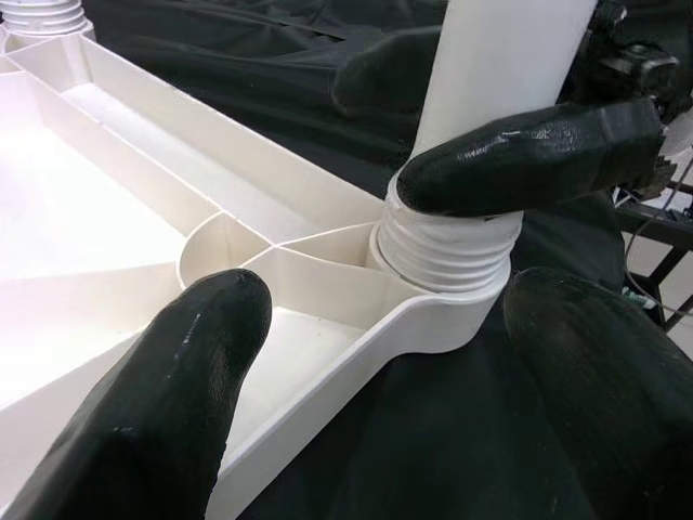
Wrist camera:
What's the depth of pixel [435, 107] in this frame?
~13.2 cm.
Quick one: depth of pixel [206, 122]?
~26.3 cm.
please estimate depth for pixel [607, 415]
~6.4 cm.
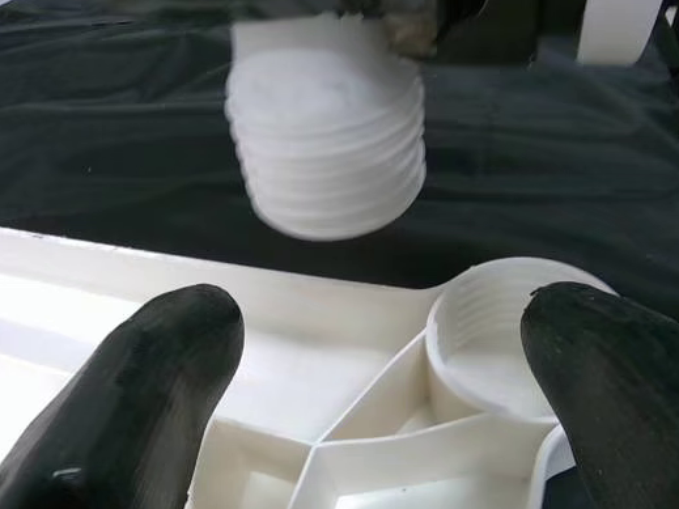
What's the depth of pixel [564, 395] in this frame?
~8.6 cm.
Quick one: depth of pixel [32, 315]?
~23.2 cm.
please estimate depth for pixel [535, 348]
~9.7 cm.
